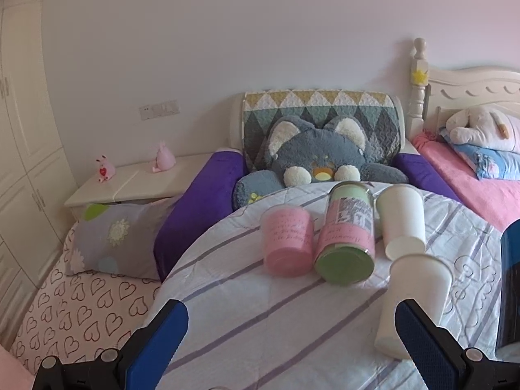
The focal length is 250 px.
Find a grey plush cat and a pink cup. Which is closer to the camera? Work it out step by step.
Grey plush cat: pixel (316, 160), depth: about 86.9 cm
Pink cup: pixel (289, 242), depth: about 26.8 cm
Compare the depths: 26.8 < 86.9
Answer: pink cup
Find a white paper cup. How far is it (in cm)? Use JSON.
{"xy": [420, 278], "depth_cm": 20.5}
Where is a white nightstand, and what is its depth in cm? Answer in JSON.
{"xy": [132, 181], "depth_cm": 110.3}
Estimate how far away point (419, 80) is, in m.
0.887
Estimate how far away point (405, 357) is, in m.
0.194
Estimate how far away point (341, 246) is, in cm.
24.7
